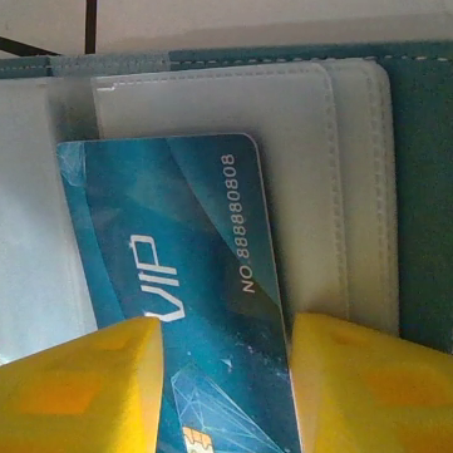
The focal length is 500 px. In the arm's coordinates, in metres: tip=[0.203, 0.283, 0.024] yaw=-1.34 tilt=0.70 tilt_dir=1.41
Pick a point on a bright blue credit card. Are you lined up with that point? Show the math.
Bright blue credit card: pixel (167, 241)
Spot straight below the gripper: (241, 330)
Offset right in the picture ≈ -0.017 m
Offset up in the picture ≈ 0.015 m
Picture right, in the arm's axes = (cos(yaw), sin(yaw)) = (cos(-1.34), sin(-1.34)) = (0.229, -0.973)
Picture up, in the arm's axes = (-sin(yaw), cos(yaw)) = (0.973, 0.229)
Move = offset right × picture right + offset up × picture up = -0.017 × (0.229, -0.973) + 0.015 × (0.973, 0.229) = (0.011, 0.020) m
New position = tip + move = (0.203, 0.283) + (0.011, 0.020) = (0.214, 0.303) m
Distance to move = √(0.011² + 0.020²) = 0.023 m
Lined up (within 0.02 m)? 0.023 ≥ 0.02, so no
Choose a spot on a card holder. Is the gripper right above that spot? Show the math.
Card holder: pixel (432, 178)
Spot straight below the gripper: (241, 330)
Offset right in the picture ≈ 0.032 m
Offset up in the picture ≈ 0.034 m
Picture right, in the arm's axes = (cos(yaw), sin(yaw)) = (cos(-1.34), sin(-1.34)) = (0.229, -0.973)
Picture up, in the arm's axes = (-sin(yaw), cos(yaw)) = (0.973, 0.229)
Move = offset right × picture right + offset up × picture up = 0.032 × (0.229, -0.973) + 0.034 × (0.973, 0.229) = (0.040, -0.023) m
New position = tip + move = (0.203, 0.283) + (0.040, -0.023) = (0.243, 0.260) m
Distance to move = √(0.040² + (-0.023)²) = 0.046 m
Lined up (within 0.02 m)? 0.046 ≥ 0.02, so no
